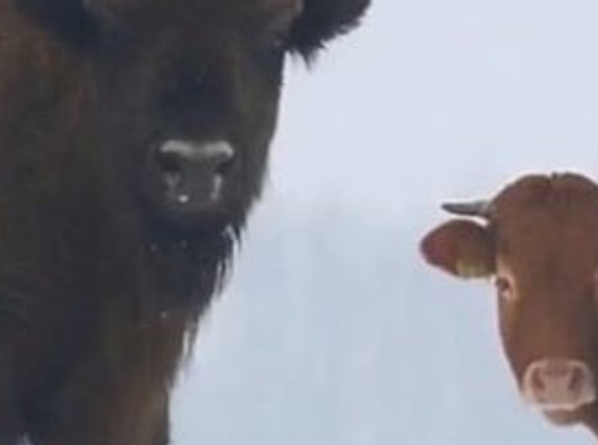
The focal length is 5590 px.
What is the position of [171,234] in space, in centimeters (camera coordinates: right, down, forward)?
(-36, 3, 1593)

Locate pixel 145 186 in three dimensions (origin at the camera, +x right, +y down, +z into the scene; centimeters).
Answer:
(-44, -10, 1589)

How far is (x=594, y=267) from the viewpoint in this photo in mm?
18876

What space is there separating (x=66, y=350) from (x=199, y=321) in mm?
474

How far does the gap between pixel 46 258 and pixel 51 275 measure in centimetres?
5

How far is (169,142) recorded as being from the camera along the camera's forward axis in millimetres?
15761

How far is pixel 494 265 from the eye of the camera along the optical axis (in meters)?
19.1

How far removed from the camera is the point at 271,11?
1611 cm

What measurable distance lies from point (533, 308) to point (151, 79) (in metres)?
3.26

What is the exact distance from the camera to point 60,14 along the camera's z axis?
53.2 feet

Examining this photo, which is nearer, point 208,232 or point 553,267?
point 208,232

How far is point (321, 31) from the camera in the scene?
54.3 ft

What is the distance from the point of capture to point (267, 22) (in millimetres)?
16092

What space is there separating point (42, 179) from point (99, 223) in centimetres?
21

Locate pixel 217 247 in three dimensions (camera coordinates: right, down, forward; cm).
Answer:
(-23, 7, 1603)

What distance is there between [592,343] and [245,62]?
10.7 feet

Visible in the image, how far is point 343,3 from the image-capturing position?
1661cm

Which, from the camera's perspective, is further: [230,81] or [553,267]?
[553,267]

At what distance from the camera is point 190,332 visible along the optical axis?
16.4 m

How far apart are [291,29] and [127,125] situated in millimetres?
720
